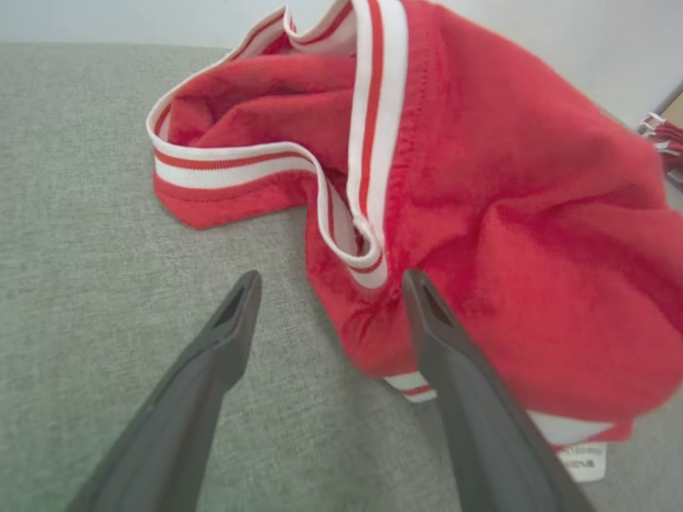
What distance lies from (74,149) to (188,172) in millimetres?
66

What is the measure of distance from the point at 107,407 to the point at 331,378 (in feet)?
0.224

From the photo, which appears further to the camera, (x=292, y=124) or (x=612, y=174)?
(x=292, y=124)

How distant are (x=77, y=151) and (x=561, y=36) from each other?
80.1cm

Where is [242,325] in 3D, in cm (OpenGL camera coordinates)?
(-2.5, -1.8, -8.6)

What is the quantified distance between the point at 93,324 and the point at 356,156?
0.325 ft

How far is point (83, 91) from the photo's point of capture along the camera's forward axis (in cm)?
18.1

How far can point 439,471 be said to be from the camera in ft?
0.367

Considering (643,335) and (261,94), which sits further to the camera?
(261,94)

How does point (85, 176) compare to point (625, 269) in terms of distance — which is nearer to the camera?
point (625, 269)

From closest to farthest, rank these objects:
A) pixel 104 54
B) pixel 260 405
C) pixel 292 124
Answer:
pixel 260 405
pixel 292 124
pixel 104 54

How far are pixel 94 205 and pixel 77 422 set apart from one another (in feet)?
0.270

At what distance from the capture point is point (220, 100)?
0.437ft

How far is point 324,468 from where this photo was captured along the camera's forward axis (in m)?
0.101

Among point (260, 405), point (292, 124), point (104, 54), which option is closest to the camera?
point (260, 405)

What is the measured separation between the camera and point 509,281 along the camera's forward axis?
9.7 cm

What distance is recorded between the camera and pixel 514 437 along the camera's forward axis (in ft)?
0.195

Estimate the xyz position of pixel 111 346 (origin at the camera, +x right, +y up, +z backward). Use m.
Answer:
(-0.071, -0.028, -0.101)

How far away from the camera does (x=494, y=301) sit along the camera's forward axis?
9.6cm

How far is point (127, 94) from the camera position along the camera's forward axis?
19.1 centimetres

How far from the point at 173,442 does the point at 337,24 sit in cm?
12.9

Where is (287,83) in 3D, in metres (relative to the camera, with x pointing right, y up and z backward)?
(-0.019, 0.062, -0.126)

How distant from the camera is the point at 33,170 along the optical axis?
134 mm
